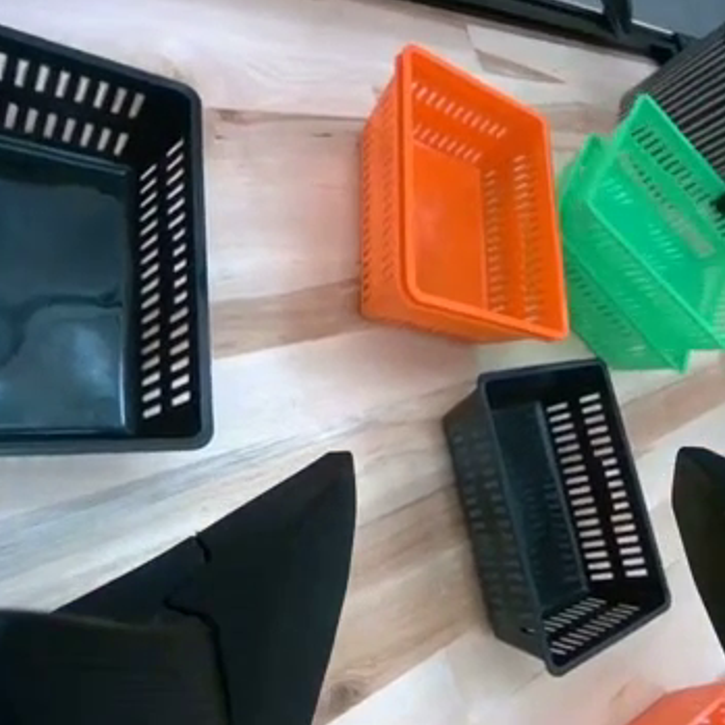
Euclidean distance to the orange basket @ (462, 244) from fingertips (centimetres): 35.2
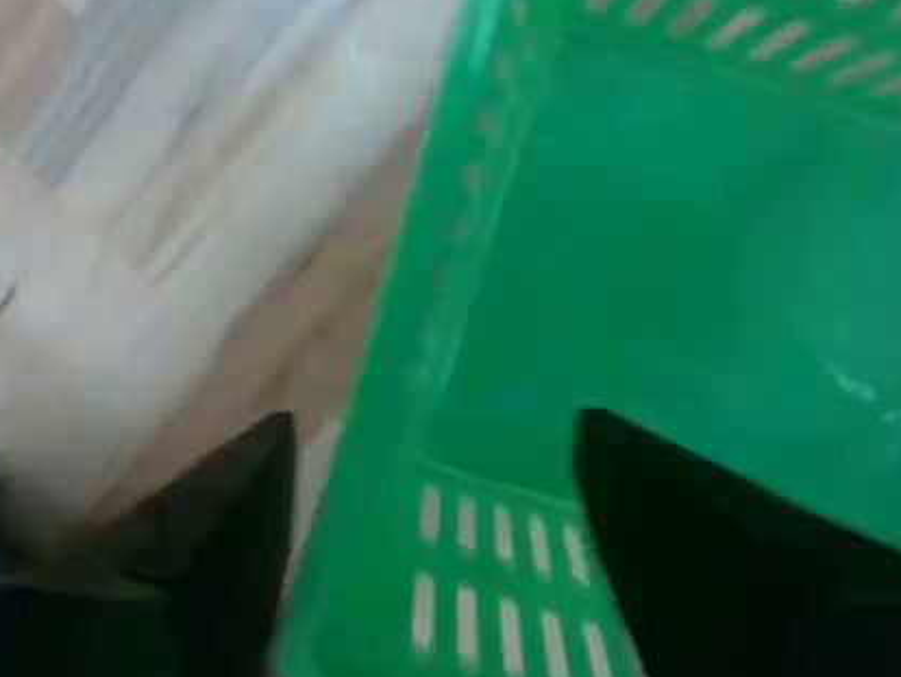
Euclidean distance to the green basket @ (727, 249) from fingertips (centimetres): 7.0
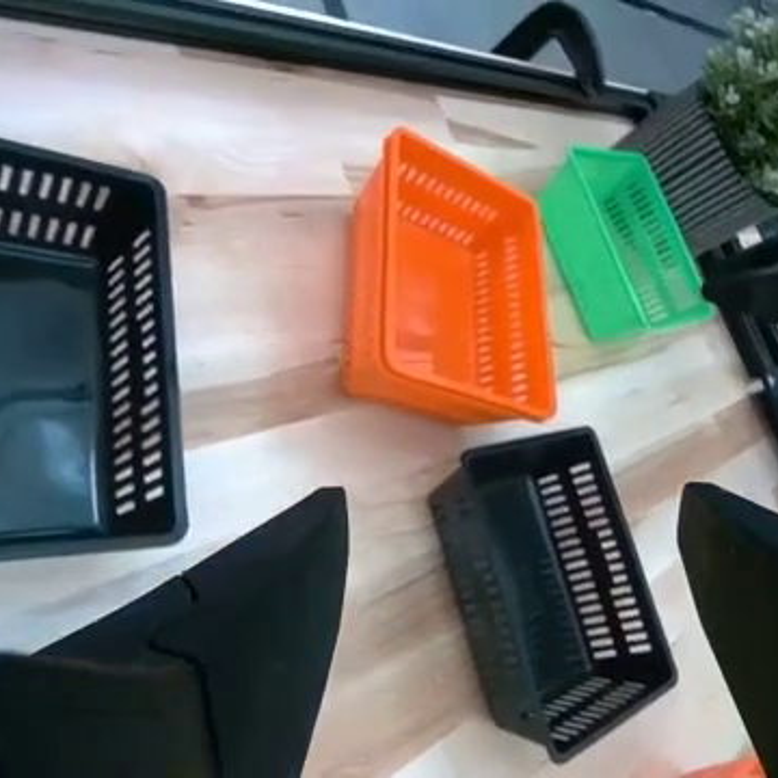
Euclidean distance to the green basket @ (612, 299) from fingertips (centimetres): 45.0
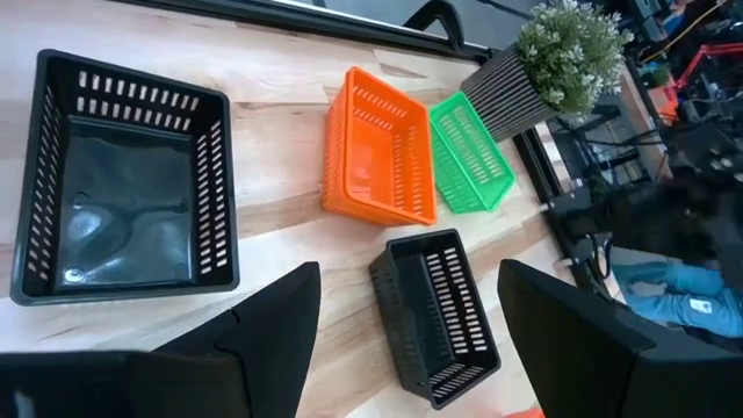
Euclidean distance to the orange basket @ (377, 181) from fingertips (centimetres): 34.6
